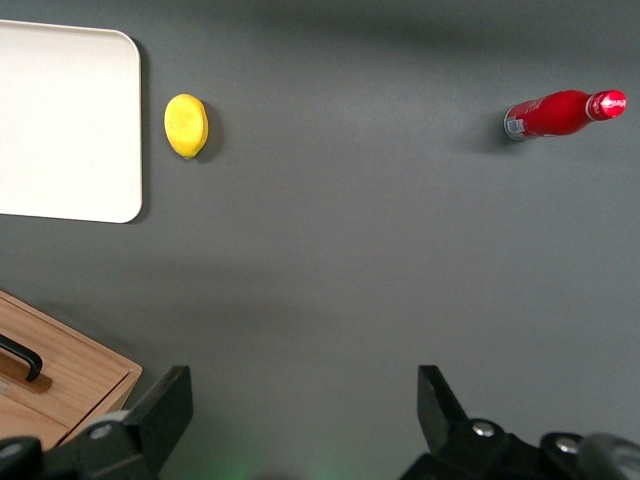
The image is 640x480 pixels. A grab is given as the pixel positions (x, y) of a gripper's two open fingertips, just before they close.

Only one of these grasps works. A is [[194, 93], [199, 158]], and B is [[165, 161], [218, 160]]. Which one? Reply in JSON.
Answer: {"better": "A", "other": "slips"}

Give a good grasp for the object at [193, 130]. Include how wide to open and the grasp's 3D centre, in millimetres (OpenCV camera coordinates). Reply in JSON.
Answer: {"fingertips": [[176, 154], [204, 98]], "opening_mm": 90, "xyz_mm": [-193, -163, 550]}

